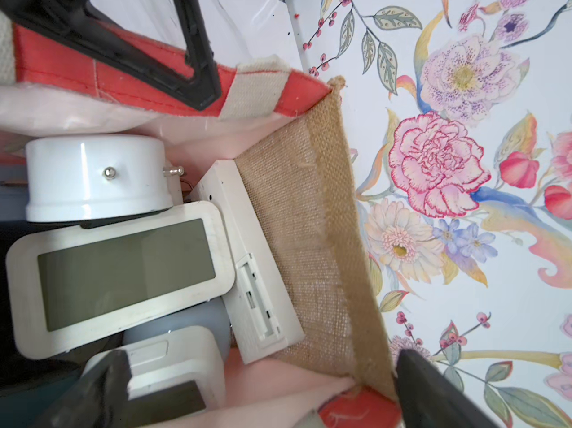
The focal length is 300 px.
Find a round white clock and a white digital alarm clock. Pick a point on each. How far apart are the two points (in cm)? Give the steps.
Round white clock: at (95, 176), depth: about 16.7 cm
White digital alarm clock: at (121, 275), depth: about 20.0 cm
Offset in the image plane: about 5.9 cm
Depth offset = 20.0 - 16.7 = 3.3 cm
Straight-line distance = sqrt(offset in the image plane^2 + depth offset^2) = sqrt(5.9^2 + 3.3^2) = 6.8 cm
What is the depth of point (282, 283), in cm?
23.9
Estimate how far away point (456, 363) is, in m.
0.444
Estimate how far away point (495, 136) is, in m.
0.395
